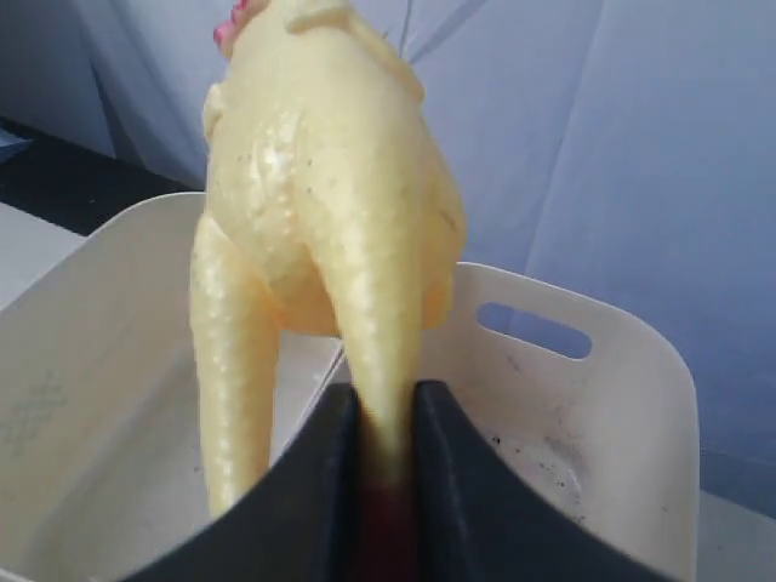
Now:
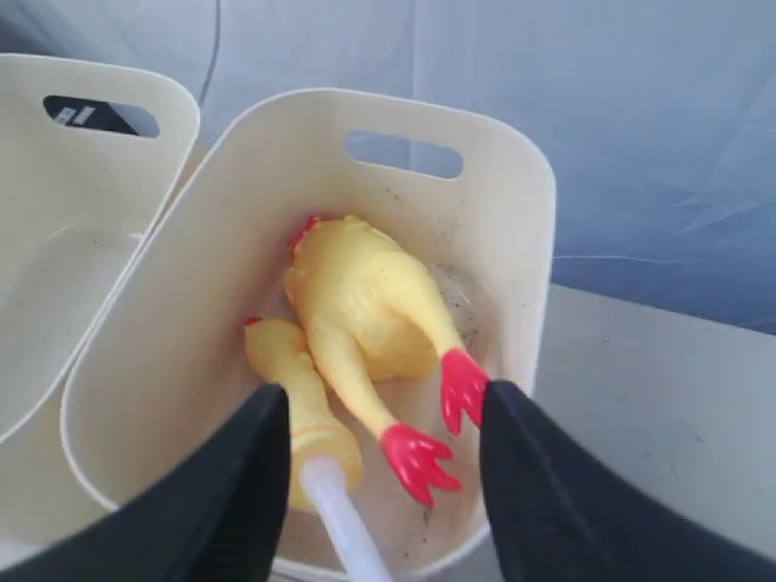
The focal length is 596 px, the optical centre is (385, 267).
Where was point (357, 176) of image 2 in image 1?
[482, 341]
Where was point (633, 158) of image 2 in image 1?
[744, 358]
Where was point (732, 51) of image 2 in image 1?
out of view
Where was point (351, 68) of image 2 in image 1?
[472, 234]
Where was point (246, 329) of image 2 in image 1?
hidden
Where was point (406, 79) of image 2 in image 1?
[524, 252]
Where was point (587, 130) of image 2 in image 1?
[699, 325]
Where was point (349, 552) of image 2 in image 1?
out of view
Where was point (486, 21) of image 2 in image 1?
[612, 215]
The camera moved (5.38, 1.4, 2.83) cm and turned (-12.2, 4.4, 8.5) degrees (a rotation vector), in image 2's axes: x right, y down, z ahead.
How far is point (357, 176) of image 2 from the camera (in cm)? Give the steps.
In image 1: (482, 341)
Lens distortion: small
Corrected for the turn = (482, 341) rotated by (12.2, -4.4, -8.5) degrees = (436, 202)
Shift in x = 436 − 357 = 79 px
Pixels from centre = 436 − 385 = 51 px
Depth = (focal length × move right − pixels from centre × move ahead) ÷ shift = (596 × 5.38 − 51 × 2.83) ÷ 79 = (3206.48 − 144.33) ÷ 79 = 3062.15 ÷ 79 = 38.8 cm
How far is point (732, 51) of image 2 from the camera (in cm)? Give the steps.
In image 1: out of view, so can't triangulate
Estimated depth ≈ 39.1 cm
